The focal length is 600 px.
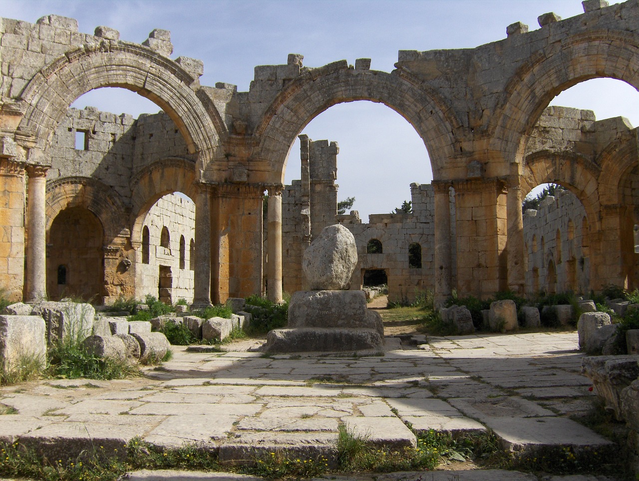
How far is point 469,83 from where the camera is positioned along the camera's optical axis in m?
14.4

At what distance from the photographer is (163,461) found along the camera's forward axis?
11.3ft

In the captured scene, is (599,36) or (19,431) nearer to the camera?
(19,431)

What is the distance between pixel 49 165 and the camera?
1263 cm

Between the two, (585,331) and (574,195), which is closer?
(585,331)

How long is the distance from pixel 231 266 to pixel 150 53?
538 cm

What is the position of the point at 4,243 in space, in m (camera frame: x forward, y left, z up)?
(11.96, 6.31, -0.06)

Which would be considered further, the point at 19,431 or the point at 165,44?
the point at 165,44

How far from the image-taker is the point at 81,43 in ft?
42.8

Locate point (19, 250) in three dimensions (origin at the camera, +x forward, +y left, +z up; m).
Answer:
(12.09, 6.08, -0.21)

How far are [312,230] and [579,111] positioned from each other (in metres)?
10.5

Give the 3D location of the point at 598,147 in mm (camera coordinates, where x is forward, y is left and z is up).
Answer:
(17641, -8242, 2759)

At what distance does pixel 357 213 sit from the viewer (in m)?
24.9

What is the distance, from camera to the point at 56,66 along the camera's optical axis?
41.6 ft

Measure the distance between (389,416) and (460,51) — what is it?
40.1ft

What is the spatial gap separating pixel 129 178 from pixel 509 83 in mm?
11558

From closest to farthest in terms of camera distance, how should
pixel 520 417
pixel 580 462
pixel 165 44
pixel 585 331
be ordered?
pixel 580 462 → pixel 520 417 → pixel 585 331 → pixel 165 44

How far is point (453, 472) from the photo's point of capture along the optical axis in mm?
3350

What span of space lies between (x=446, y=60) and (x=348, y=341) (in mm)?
8754

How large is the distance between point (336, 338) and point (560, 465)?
210 inches

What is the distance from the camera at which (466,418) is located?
13.4 feet

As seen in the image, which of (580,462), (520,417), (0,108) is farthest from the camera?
(0,108)

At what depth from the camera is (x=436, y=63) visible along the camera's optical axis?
47.9 feet
